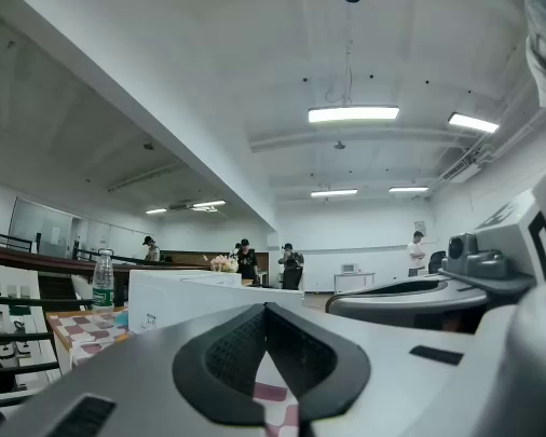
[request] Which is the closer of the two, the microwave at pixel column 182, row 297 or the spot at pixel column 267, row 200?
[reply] the microwave at pixel column 182, row 297
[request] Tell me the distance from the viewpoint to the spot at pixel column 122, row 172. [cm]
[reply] 319.7 cm
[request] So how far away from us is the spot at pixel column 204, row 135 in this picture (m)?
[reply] 1.724 m
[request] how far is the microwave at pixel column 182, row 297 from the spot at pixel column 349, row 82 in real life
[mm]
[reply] 3156 mm
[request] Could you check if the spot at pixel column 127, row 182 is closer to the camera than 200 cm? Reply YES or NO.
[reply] NO
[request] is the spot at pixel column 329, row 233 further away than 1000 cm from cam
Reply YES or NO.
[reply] NO
